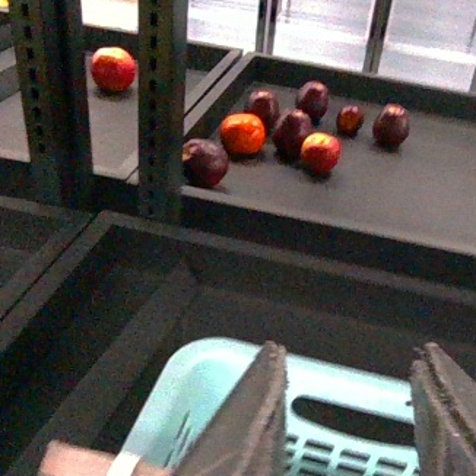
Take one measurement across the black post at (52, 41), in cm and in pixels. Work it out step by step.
Actual span ≈ 8.0 cm
Edges: (14, 47), (82, 37)
Apparent span = sqrt((82 - 14)^2 + (47 - 37)^2) = 69 px
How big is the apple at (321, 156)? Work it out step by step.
Actual span ≈ 7.2 cm
Edges: (321, 133), (321, 174)
Apparent span = 174 - 133 = 41 px
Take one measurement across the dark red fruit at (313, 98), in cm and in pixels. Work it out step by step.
Actual span ≈ 7.3 cm
Edges: (302, 87), (327, 112)
Apparent span = sqrt((327 - 302)^2 + (112 - 87)^2) = 35 px
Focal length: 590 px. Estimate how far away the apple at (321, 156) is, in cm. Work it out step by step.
Distance from the camera = focal length * actual span / apparent span = 590 * 7.2 / 41 = 103.6 cm
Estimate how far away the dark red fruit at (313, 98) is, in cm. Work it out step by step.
Distance from the camera = focal length * actual span / apparent span = 590 * 7.3 / 35 = 123.1 cm
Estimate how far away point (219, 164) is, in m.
0.951
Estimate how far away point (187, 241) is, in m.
0.754
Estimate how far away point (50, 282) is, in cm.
66.9
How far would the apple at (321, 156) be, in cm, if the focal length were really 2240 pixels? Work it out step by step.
Distance from the camera = focal length * actual span / apparent span = 2240 * 7.2 / 41 = 393.4 cm
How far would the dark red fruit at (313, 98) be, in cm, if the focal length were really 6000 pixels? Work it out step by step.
Distance from the camera = focal length * actual span / apparent span = 6000 * 7.3 / 35 = 1251.4 cm
